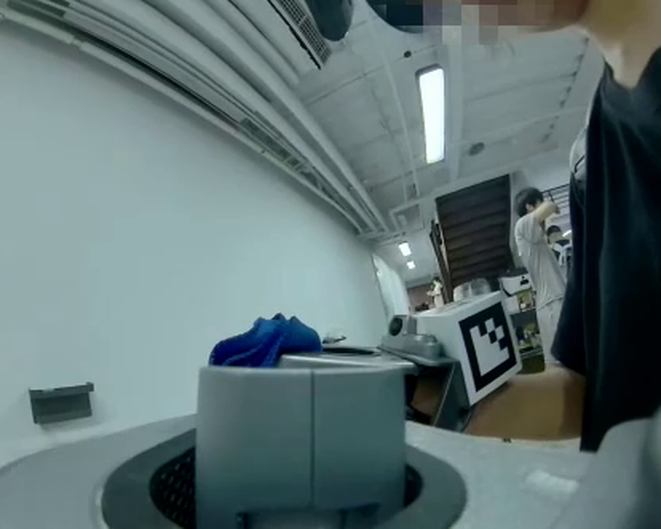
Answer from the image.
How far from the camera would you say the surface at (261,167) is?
approx. 1.80 metres

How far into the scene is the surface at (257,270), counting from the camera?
approx. 1.36 metres

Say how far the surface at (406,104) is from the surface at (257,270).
approx. 1.97 metres

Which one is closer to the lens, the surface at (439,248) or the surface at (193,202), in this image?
the surface at (193,202)

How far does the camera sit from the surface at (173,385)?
approx. 0.68 metres

